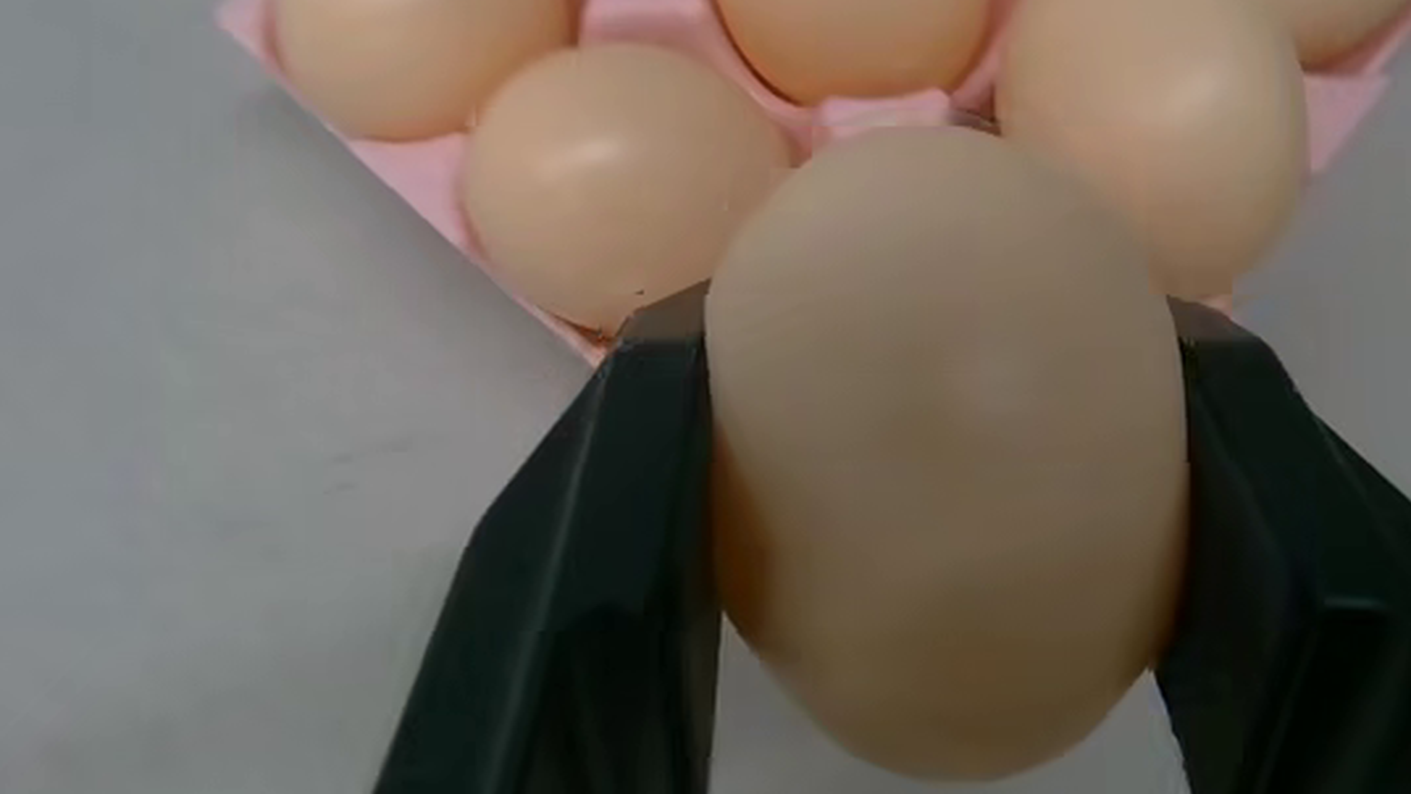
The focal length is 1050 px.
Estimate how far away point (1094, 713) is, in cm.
7.6
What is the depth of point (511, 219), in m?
0.12
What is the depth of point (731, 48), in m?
0.14
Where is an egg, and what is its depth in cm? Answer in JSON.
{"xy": [949, 469], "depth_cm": 7.1}
